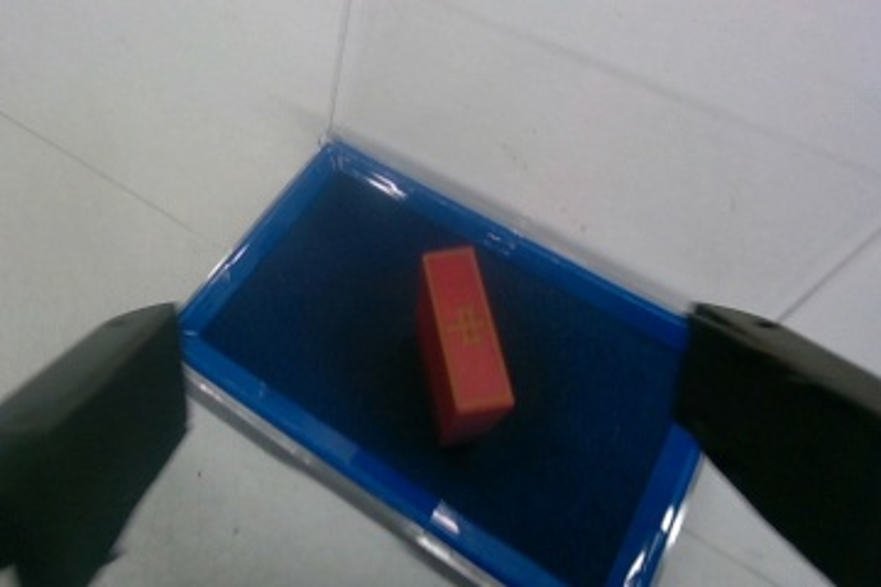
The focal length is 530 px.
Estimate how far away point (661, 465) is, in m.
0.129
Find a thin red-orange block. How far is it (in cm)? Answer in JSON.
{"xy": [473, 399], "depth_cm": 9.3}
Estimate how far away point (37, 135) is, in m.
0.195
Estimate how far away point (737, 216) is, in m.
0.175
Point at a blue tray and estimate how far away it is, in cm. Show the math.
Pixel: (549, 502)
Edge pixels: (225, 261), (685, 497)
Size in the image = √((685 - 225)² + (497 - 261)²) = 517 px
Real size ≈ 13.2 cm
Depth = focal length · real size / size in the image = 530 · 13.2 / 517 = 13.5 cm
